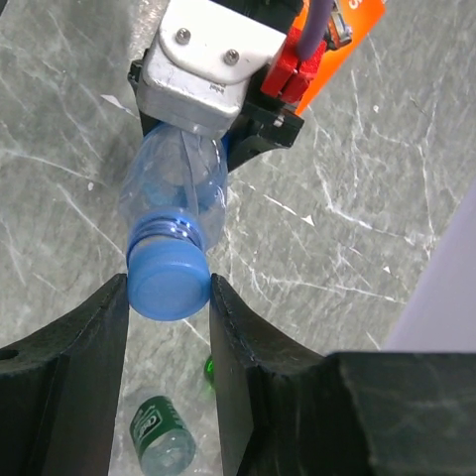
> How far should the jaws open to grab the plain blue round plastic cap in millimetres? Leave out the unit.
29
